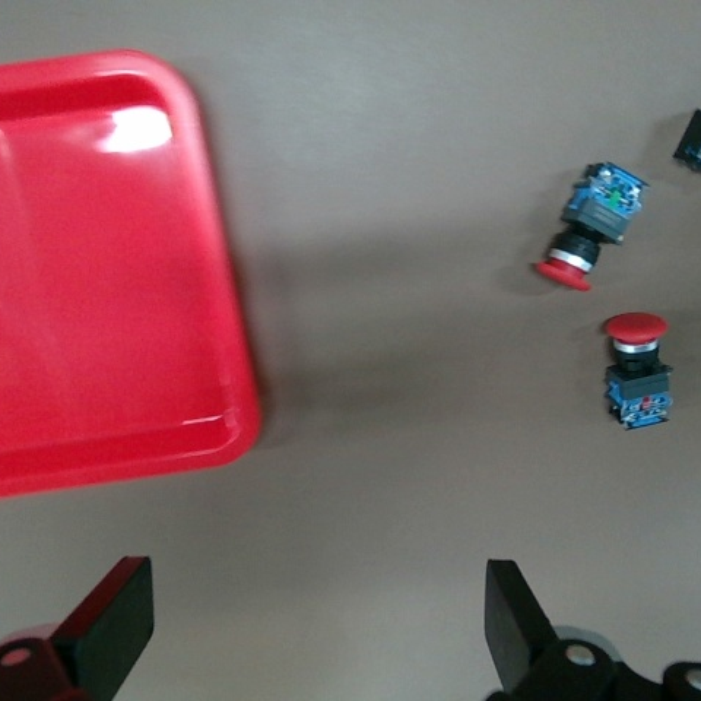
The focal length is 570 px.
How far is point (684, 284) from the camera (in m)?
0.406
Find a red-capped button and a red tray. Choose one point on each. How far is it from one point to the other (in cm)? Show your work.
Red-capped button: at (636, 327), depth: about 38.9 cm
Red tray: at (64, 339), depth: about 38.9 cm
Gap in the image plane: about 39.5 cm
Depth gap = 38.9 - 38.9 = 0.0 cm
Distance = sqrt(gap in the image plane^2 + depth gap^2) = sqrt(39.5^2 + 0.0^2) = 39.5 cm
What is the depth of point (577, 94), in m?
0.361
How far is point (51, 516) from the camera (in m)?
0.432
